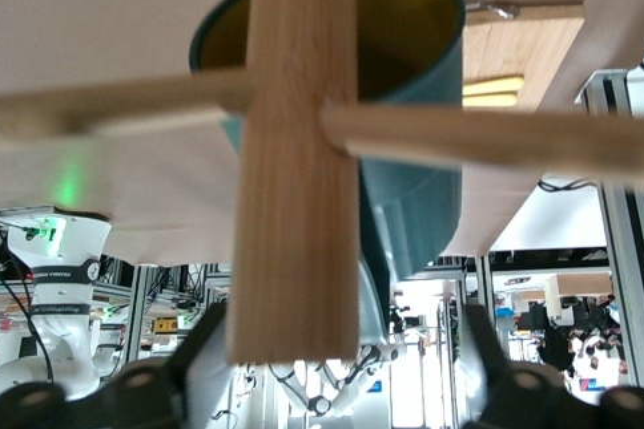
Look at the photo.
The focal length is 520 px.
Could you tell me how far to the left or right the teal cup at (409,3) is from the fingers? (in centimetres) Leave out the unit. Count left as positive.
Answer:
-1.9
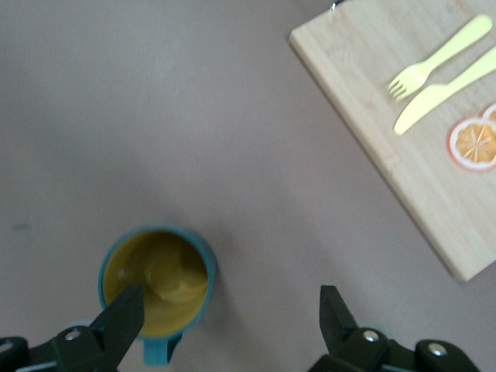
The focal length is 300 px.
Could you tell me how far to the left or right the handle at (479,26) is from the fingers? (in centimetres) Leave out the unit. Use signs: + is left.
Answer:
-27.4
